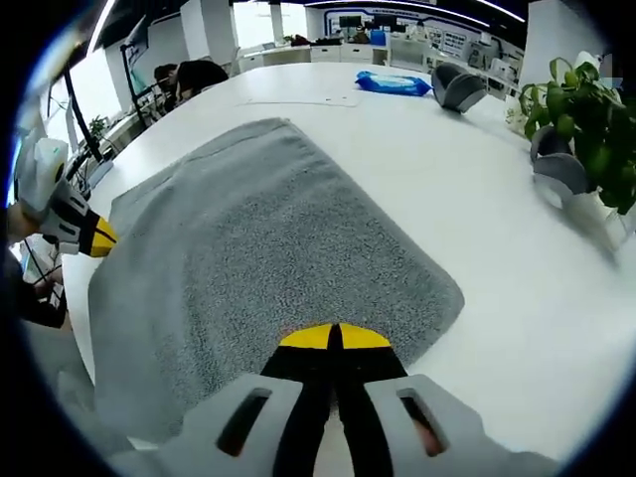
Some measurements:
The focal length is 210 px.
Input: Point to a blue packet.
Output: <392, 83>
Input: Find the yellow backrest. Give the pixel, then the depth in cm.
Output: This image doesn't seem to have a yellow backrest in it.
